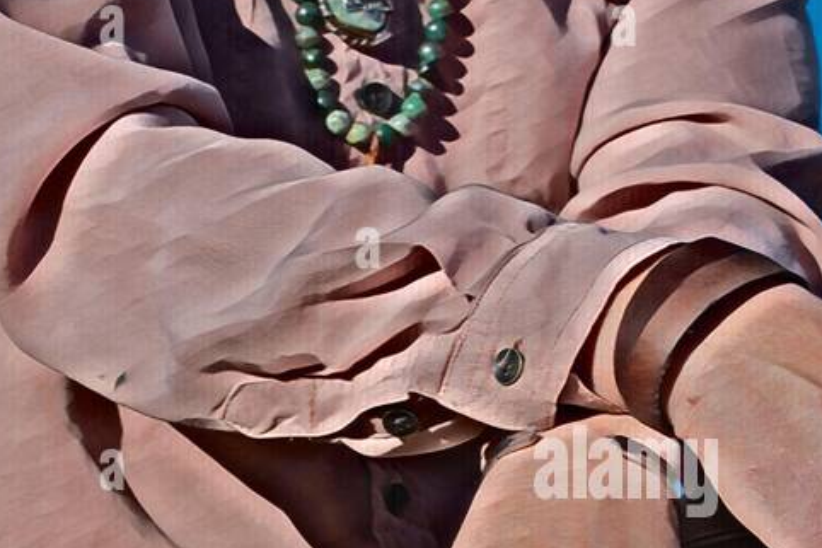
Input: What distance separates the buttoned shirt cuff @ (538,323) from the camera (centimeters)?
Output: ~105.4 centimeters
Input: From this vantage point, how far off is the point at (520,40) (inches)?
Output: ~47.5 inches
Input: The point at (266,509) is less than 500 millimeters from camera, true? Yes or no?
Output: No
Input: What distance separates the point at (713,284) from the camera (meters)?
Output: ~1.049 meters
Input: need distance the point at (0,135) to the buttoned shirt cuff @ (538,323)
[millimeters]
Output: ~182 millimeters
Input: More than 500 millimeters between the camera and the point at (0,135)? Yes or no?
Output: Yes
